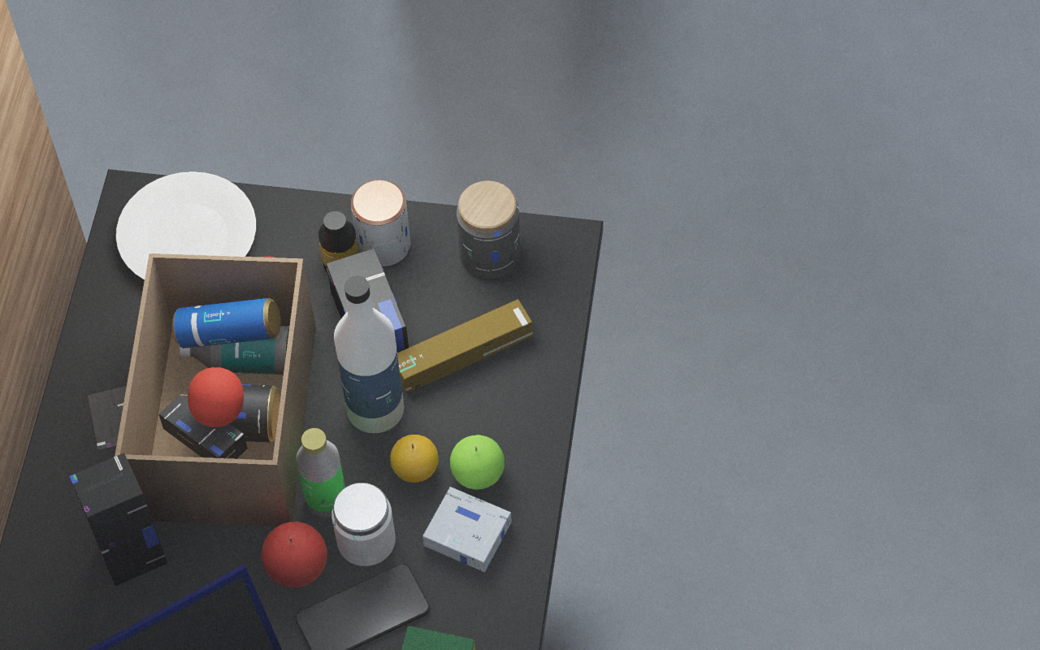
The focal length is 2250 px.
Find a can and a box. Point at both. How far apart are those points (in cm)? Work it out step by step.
Can: at (381, 220), depth ≈ 300.0 cm
Box: at (119, 518), depth ≈ 272.0 cm
Difference across the image ≈ 47.9 cm
Depth difference = 300.0 - 272.0 = 28.0 cm
Distance = √(difference across the image² + depth difference²) = √(47.9² + 28.0²) = 55.5 cm
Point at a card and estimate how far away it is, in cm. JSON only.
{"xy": [107, 415], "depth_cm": 297.8}
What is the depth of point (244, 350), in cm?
295.5
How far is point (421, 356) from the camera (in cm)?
297.1
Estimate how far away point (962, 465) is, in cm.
368.9
